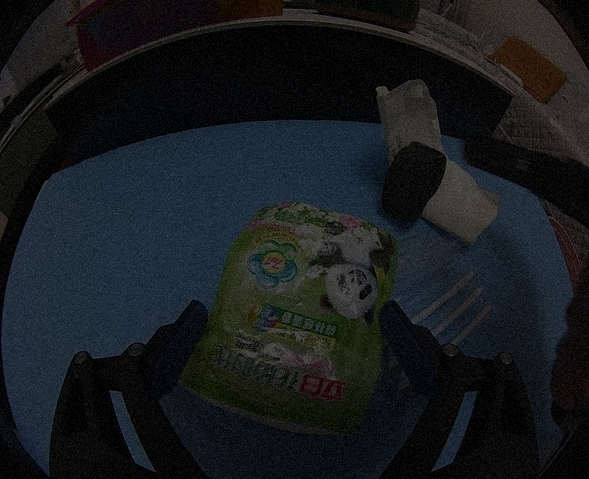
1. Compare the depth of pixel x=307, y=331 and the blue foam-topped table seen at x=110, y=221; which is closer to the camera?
Pixel x=307, y=331, by the look of it.
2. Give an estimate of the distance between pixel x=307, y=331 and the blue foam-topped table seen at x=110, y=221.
It comes to 16.7 cm.
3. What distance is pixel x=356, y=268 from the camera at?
It's about 11.0 cm away.
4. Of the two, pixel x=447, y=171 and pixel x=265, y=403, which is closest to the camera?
Pixel x=265, y=403 is nearer the lens.
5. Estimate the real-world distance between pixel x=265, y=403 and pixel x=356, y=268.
Somewhere around 7.7 cm.
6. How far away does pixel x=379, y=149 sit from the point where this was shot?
18.0 cm from the camera.
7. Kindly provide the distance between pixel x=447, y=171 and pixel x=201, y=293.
Just about 20.3 cm.
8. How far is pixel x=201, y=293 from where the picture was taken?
It's 11.7 cm away.
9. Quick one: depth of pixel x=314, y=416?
Close to 7.6 cm.
